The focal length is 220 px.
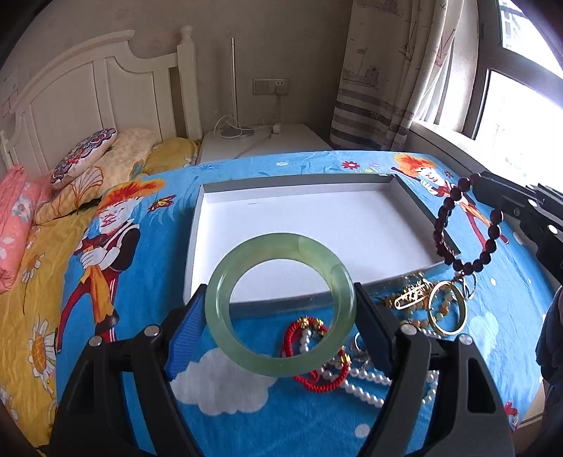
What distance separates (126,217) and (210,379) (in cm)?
25.6

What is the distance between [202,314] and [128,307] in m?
0.138

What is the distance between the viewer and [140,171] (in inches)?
26.86

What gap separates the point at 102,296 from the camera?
17.1 cm

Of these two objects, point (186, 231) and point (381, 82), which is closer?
point (186, 231)

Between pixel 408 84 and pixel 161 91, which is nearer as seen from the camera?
pixel 408 84

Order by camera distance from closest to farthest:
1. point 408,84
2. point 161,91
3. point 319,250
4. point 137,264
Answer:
point 319,250
point 137,264
point 408,84
point 161,91

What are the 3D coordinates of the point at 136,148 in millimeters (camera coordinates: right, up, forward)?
(-586, 338, 691)

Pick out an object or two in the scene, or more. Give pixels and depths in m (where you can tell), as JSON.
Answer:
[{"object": "gold brooch", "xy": [412, 295], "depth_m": 0.176}, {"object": "gold bangle", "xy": [461, 316]}, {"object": "red cord bracelet", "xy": [292, 338]}, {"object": "grey tray", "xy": [197, 246], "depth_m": 0.214}, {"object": "pale green jade bangle", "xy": [225, 327]}, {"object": "window", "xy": [521, 123]}]

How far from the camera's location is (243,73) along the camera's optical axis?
79.6 centimetres

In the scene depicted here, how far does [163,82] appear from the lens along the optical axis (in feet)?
2.269

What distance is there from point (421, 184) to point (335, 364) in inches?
14.65

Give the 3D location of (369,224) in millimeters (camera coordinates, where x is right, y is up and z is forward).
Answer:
(113, 9, 261)

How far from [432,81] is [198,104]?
97.0cm

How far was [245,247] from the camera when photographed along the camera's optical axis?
0.374 ft

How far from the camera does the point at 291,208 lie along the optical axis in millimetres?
276

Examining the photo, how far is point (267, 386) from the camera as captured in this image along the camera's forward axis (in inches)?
5.27

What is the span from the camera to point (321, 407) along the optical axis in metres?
0.121
